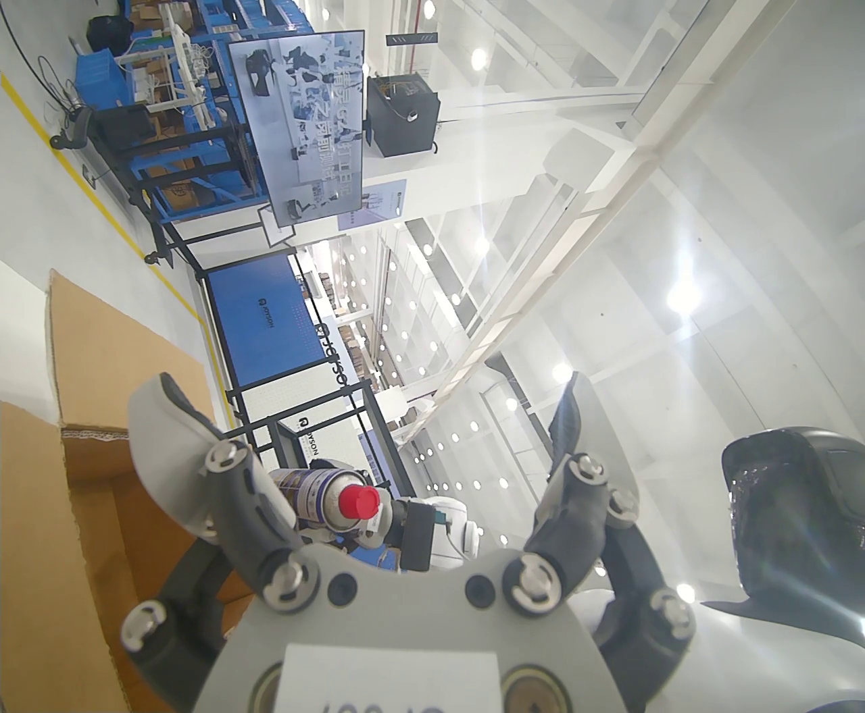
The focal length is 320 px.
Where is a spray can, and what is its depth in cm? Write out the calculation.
Pixel: (334, 498)
Endpoints: (325, 469), (325, 526)
Size in the image = 526 − 469 = 57 px
Physical size ≈ 5.8 cm
Depth = focal length × physical size / size in the image = 320 × 5.8 / 57 = 32.6 cm
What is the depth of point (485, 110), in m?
3.383
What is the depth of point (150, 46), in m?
2.455
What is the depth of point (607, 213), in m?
4.469
